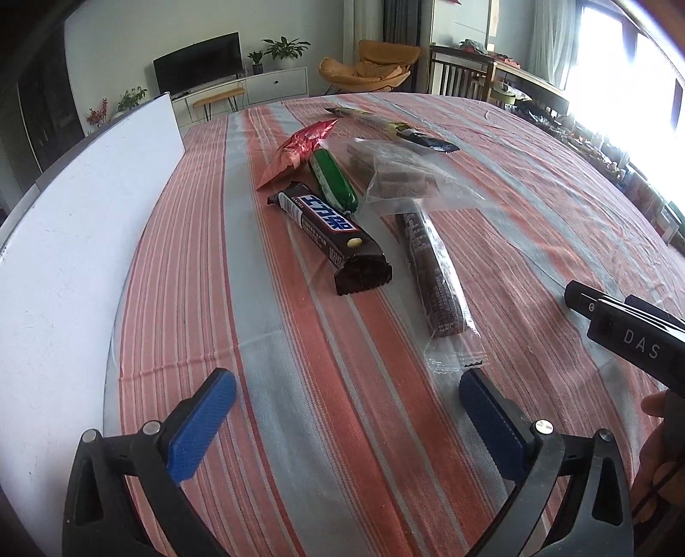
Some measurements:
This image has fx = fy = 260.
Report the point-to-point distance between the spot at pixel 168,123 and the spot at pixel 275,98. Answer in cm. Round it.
251
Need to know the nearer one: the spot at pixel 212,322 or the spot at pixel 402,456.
spot at pixel 402,456
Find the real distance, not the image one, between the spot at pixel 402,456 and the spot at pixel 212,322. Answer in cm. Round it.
11
